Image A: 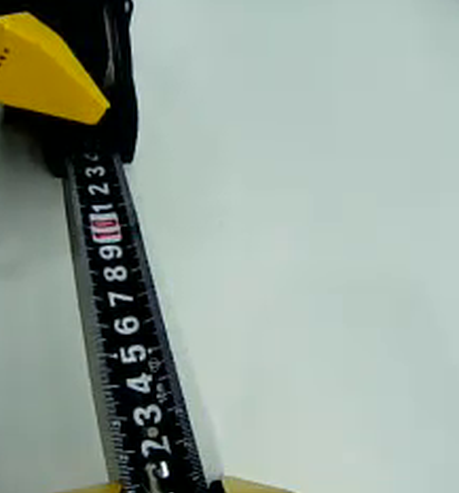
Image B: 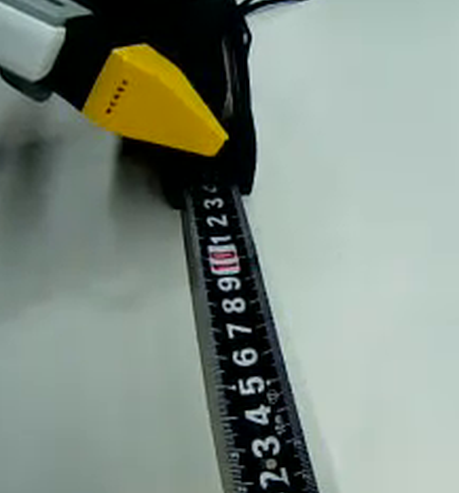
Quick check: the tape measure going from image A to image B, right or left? Right.
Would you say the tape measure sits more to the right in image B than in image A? Yes.
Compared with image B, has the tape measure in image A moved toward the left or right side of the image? Left.
